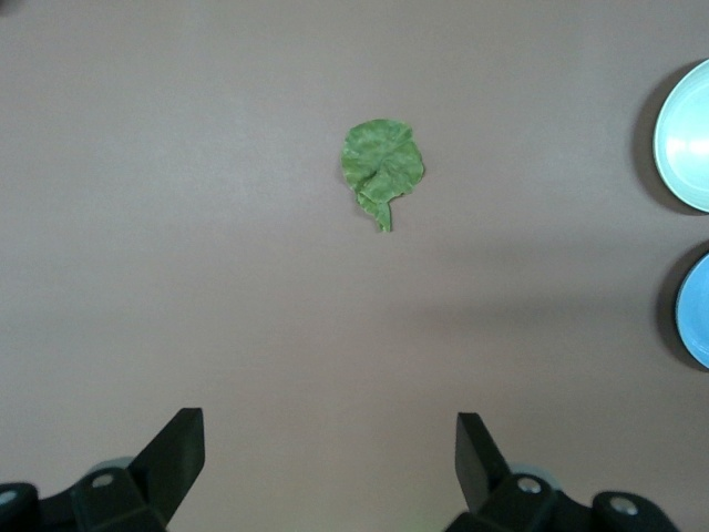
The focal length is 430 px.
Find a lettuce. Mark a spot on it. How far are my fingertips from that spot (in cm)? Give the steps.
Where the fingertips would meet: pixel (331, 433), depth ≈ 16.4 cm
Lettuce: pixel (381, 171), depth ≈ 57.6 cm
Ahead = object depth − fingertip depth = 57.6 − 16.4 = 41.2 cm
Right of the fingertips ≈ 4.2 cm
Down from the fingertips ≈ -19.6 cm
Total distance = √(ahead² + right² + down²) = √(41.2² + 4.2² + (-19.6)²) = 45.8 cm
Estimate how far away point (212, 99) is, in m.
0.580
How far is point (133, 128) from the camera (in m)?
0.590
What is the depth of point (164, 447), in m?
0.125
